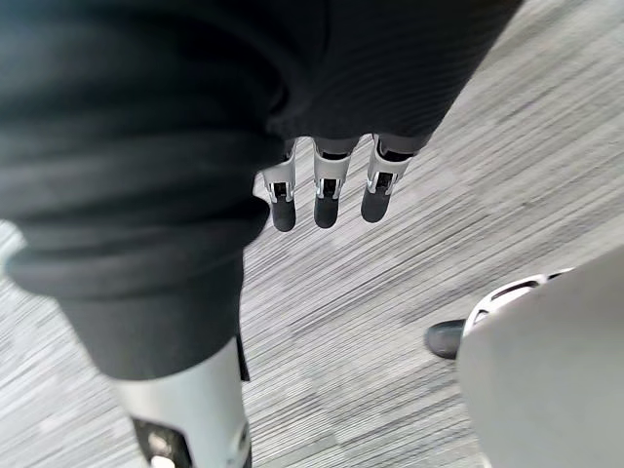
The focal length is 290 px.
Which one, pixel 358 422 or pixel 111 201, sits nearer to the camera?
pixel 111 201

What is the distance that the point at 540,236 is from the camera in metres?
0.540

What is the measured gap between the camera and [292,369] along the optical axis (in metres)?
0.673

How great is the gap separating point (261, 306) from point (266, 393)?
198 millimetres

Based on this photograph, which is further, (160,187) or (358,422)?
(358,422)

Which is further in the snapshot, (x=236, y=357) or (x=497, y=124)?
(x=497, y=124)

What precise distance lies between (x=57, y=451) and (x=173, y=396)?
1.173 metres

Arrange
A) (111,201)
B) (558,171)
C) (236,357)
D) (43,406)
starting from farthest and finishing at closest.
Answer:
(43,406) → (558,171) → (236,357) → (111,201)

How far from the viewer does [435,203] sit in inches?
24.30

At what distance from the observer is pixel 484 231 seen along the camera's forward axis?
57.5 centimetres

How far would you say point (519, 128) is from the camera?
1.920ft

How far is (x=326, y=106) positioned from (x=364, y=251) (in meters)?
0.598

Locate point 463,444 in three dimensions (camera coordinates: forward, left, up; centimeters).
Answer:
(52.9, -28.6, -35.4)

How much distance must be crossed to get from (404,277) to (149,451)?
0.600 m

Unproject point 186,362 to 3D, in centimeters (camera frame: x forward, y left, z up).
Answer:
(6.1, 2.4, -2.4)

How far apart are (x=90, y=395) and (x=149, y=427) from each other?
1.011 metres

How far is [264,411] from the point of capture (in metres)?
0.685

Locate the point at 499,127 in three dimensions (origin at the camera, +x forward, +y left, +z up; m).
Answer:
(0.598, -0.395, 0.241)

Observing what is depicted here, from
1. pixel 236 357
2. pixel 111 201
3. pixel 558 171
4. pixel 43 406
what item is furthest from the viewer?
pixel 43 406

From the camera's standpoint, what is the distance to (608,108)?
0.531 meters

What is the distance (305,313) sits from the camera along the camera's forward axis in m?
0.681

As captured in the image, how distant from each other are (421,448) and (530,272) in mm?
382

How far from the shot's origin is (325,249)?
27.07 inches
